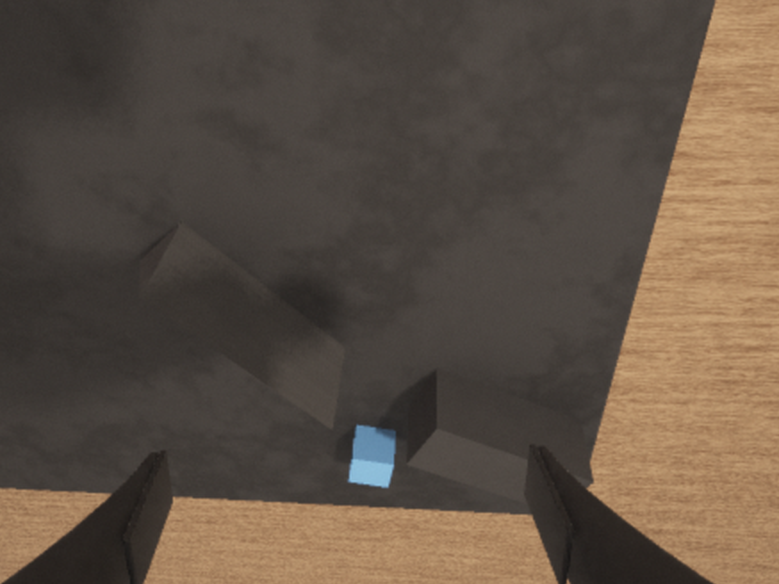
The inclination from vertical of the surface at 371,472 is 90°.
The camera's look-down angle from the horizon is 49°.
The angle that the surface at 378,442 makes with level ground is 90°.
